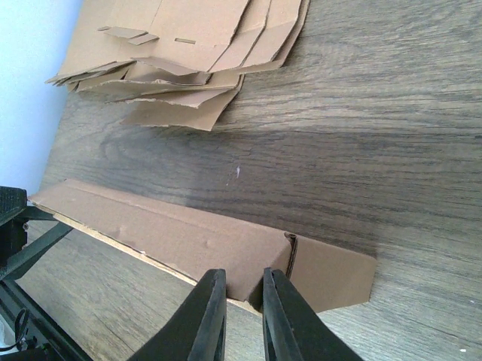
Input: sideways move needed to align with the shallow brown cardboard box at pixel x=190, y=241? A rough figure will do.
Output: 2 cm left.
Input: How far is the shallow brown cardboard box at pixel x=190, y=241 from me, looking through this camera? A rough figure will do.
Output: Around 12 cm.
